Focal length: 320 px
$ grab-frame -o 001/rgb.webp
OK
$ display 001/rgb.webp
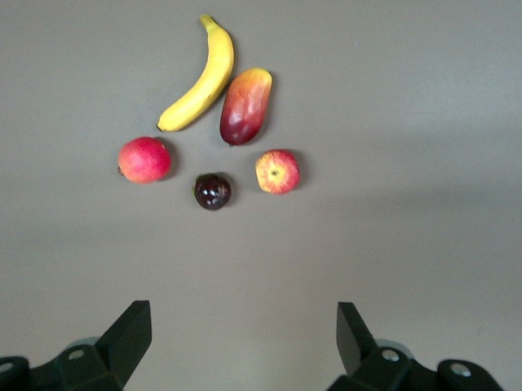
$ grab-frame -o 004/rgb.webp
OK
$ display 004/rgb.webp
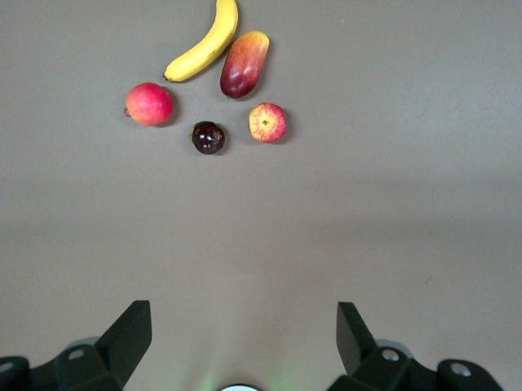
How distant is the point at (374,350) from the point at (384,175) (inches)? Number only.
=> 21.4
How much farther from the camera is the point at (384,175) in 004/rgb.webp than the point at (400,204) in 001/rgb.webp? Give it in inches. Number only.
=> 3.4
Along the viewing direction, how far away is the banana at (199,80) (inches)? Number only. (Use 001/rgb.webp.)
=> 19.0
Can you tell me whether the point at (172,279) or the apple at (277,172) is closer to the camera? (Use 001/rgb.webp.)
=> apple at (277,172)
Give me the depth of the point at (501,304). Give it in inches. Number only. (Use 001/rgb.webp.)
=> 21.0
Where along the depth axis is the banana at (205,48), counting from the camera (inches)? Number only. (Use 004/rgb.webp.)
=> 21.6
